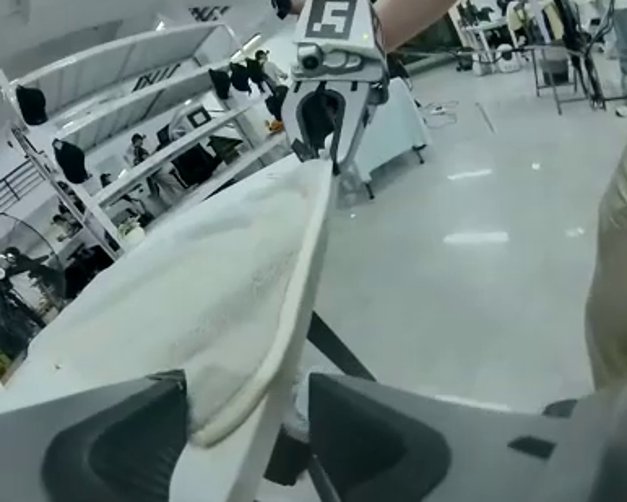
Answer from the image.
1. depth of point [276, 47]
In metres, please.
4.624 metres
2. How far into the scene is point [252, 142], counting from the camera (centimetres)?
263.0 centimetres
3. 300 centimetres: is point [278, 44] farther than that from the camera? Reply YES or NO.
YES
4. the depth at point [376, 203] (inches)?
67.6 inches
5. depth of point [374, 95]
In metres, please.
0.263 metres
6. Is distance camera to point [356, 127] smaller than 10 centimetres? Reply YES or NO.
NO
